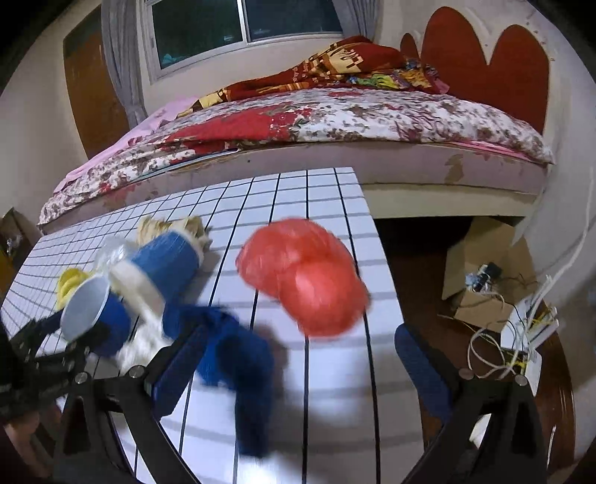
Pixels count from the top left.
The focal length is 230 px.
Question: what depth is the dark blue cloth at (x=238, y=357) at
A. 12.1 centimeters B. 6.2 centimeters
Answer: A

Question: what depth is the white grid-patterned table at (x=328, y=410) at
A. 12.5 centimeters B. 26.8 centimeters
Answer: A

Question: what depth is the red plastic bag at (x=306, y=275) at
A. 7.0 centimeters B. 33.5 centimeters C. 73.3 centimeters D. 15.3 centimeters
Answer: D

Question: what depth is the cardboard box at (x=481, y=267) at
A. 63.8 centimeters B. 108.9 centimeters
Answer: A

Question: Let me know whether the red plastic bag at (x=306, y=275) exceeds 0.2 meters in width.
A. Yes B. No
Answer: B

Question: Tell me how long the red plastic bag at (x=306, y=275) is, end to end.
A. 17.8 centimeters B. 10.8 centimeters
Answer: B

